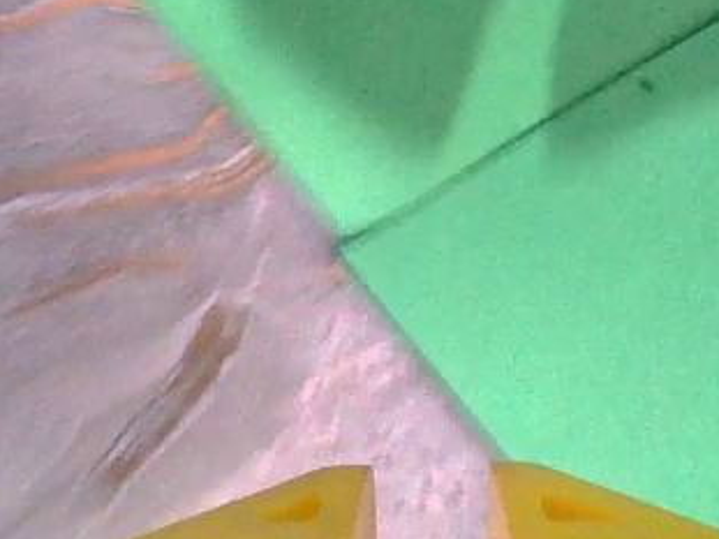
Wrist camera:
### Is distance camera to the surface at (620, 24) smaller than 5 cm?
No

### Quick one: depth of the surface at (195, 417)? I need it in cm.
About 11.0 cm

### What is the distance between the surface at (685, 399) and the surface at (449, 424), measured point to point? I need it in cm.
About 3.3 cm

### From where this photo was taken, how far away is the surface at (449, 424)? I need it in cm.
About 12.7 cm

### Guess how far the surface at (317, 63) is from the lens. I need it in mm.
About 106 mm

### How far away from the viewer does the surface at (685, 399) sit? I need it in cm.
About 12.4 cm

